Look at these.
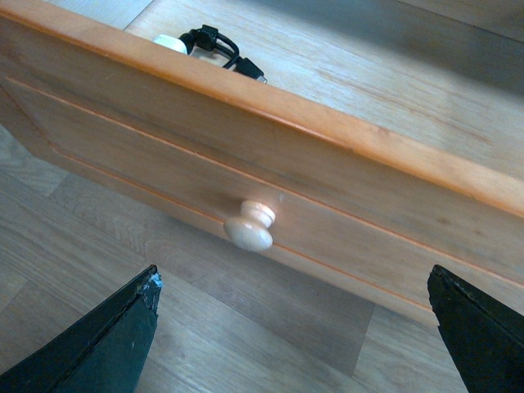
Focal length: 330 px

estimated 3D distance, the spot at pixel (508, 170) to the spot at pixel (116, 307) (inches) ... 10.7
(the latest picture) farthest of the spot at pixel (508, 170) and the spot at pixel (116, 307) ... spot at pixel (508, 170)
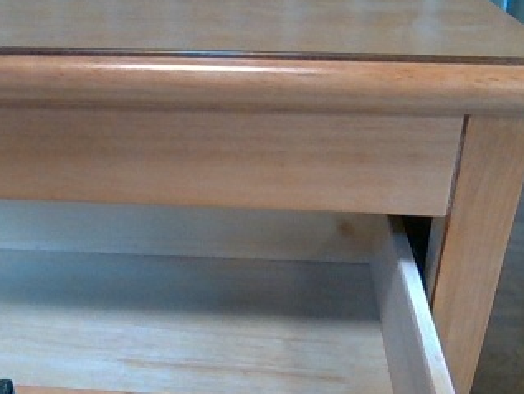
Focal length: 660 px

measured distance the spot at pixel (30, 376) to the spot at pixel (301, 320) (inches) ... 7.4
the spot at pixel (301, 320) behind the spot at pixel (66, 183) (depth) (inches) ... 3.5
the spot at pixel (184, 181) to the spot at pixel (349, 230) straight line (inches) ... 7.3
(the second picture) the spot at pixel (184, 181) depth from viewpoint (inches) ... 14.7
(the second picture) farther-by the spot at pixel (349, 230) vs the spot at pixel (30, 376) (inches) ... 4.3
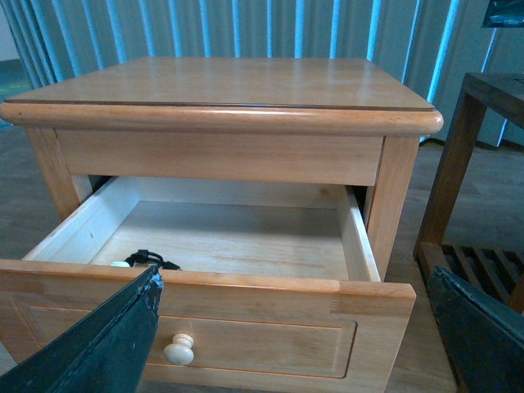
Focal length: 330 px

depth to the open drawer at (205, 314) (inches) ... 10.4
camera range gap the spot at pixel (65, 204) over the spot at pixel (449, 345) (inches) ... 13.5
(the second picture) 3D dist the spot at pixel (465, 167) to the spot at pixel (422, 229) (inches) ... 3.0
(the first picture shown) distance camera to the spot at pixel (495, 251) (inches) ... 4.6
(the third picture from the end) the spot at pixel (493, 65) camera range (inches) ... 11.2
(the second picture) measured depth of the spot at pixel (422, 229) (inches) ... 17.0
